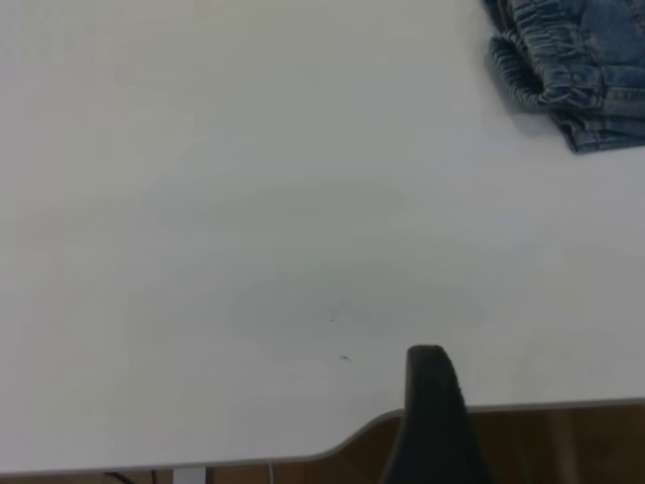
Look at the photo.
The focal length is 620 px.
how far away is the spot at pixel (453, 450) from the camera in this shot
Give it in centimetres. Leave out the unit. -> 8.8
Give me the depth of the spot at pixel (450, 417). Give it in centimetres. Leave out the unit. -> 9.7
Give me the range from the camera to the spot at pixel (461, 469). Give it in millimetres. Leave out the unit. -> 83
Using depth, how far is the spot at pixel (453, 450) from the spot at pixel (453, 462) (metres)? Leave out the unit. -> 0.003
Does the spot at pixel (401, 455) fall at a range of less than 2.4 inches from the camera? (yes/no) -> no
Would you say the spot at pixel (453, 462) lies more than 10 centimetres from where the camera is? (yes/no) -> no
